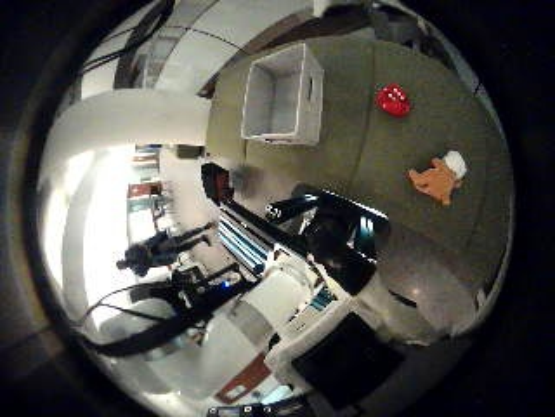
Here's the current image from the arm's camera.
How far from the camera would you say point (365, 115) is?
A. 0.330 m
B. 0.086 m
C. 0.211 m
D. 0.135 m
A
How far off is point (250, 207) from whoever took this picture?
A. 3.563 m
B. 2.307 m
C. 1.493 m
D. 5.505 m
C
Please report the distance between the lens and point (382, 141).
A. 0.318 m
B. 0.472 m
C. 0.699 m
A
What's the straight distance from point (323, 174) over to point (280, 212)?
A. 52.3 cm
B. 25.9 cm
B
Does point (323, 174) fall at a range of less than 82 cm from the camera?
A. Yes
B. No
A
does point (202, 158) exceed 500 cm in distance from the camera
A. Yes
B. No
B
